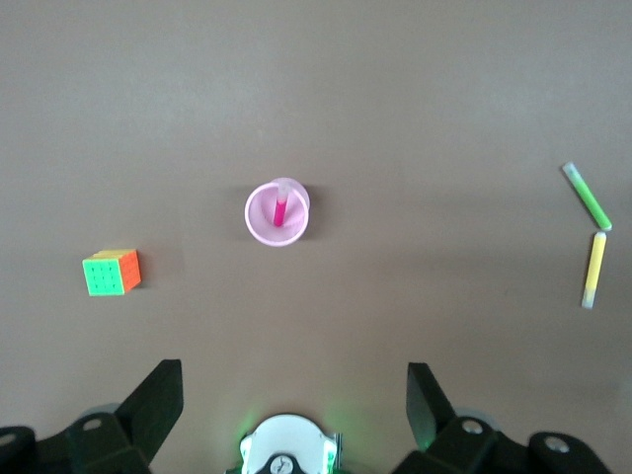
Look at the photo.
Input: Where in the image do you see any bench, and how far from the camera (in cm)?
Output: I don't see the bench anywhere in the frame.
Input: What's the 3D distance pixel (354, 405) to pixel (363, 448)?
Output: 10.2 centimetres.
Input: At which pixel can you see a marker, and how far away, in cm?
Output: (279, 209), 59.7 centimetres
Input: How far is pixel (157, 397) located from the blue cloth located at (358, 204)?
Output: I don't see the blue cloth anywhere in the frame.
